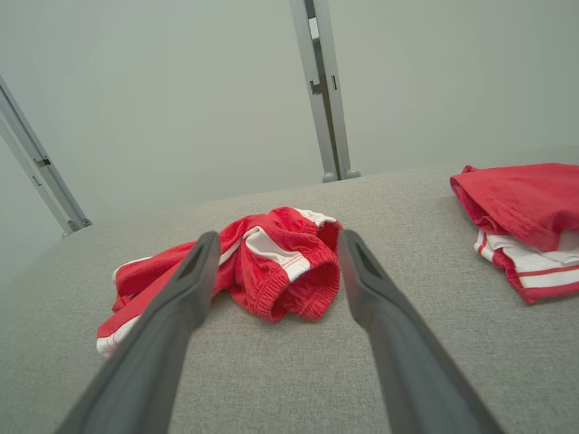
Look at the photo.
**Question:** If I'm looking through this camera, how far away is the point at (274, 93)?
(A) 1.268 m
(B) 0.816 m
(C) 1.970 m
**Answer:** (B) 0.816 m

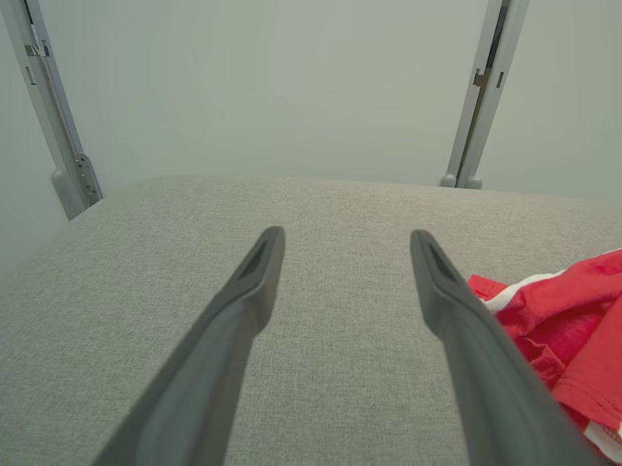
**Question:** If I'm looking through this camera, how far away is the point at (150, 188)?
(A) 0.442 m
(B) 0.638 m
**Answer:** (A) 0.442 m

